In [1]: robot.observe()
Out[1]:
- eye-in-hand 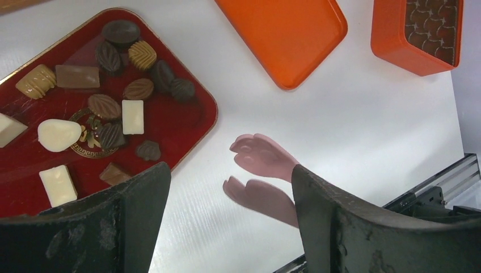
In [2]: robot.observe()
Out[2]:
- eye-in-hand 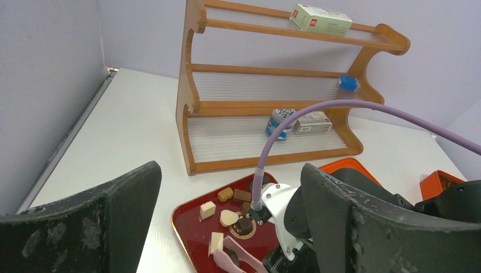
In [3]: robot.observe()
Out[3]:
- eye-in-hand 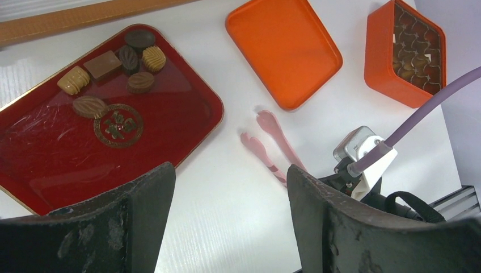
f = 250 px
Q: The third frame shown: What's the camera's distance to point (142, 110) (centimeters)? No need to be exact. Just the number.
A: 32
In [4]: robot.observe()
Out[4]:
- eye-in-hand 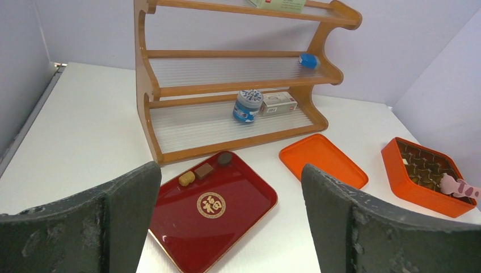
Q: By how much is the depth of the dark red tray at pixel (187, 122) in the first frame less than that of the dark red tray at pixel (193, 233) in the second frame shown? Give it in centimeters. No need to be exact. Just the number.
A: 14
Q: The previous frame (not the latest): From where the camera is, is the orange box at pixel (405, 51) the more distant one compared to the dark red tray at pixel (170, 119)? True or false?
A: true
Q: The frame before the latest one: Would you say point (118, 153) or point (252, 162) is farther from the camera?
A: point (252, 162)
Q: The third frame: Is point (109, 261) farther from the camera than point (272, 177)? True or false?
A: false
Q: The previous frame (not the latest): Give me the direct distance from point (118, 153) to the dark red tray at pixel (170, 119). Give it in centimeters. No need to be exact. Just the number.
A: 8
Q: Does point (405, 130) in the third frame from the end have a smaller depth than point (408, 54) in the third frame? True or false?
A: false
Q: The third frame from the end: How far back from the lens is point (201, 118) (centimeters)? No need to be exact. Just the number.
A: 65
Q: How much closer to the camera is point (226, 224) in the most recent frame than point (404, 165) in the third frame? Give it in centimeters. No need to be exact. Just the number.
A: 7
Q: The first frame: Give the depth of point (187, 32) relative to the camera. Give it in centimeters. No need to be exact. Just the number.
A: 31
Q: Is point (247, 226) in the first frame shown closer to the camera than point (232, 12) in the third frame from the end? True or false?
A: true
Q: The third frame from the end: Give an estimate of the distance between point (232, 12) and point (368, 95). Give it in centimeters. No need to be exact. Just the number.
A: 42
